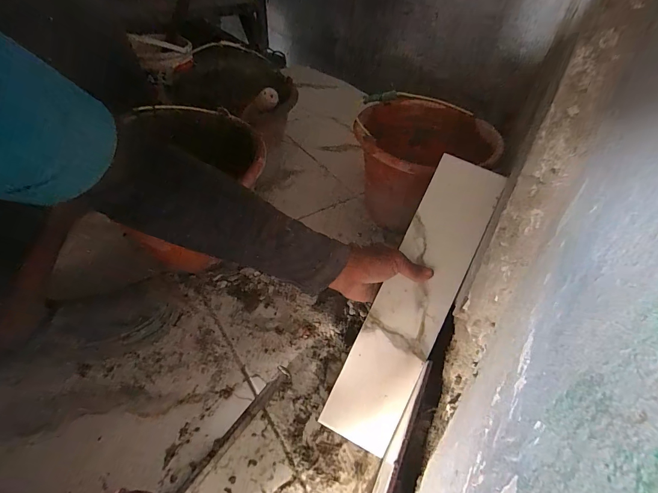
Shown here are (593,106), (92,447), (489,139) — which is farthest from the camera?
(489,139)

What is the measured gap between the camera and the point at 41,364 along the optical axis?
456 millimetres

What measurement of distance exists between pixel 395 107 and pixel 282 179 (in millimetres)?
308

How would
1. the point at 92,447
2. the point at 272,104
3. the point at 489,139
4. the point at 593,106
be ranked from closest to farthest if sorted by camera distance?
1. the point at 593,106
2. the point at 92,447
3. the point at 272,104
4. the point at 489,139

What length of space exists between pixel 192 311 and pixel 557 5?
1280 mm

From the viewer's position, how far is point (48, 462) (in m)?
0.408

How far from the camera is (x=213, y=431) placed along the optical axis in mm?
445

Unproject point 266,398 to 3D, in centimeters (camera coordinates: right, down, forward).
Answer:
(-8.3, 20.4, 46.2)

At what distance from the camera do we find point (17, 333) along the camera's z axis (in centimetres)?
43.5

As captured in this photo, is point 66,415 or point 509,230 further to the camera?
point 66,415

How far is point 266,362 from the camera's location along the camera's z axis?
20.27 inches

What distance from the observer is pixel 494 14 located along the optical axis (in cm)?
124.4

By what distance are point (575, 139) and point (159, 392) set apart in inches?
22.55

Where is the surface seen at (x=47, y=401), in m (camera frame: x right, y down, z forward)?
(-0.369, 0.204, 0.453)

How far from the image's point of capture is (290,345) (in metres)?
0.535

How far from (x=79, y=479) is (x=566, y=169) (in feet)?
2.026

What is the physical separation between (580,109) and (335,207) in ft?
1.616

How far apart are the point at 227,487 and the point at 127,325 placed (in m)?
0.253

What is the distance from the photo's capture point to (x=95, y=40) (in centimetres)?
71.6

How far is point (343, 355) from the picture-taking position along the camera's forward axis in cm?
52.4

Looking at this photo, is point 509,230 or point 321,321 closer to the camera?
point 509,230

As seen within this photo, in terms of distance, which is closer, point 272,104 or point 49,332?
point 49,332

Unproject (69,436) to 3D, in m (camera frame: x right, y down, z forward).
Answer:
(-0.324, 0.237, 0.430)
